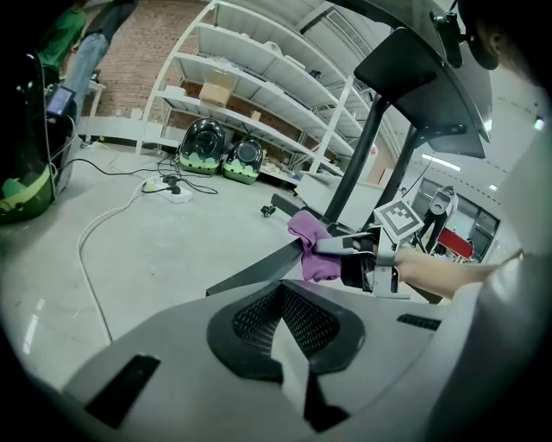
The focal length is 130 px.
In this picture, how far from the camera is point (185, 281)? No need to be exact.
19 cm

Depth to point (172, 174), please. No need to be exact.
65 cm

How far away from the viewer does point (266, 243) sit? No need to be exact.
42 cm

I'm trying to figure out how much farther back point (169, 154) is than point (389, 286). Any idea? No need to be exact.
88 cm

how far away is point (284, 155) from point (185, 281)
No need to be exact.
225 cm

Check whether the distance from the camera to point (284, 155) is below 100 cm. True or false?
false

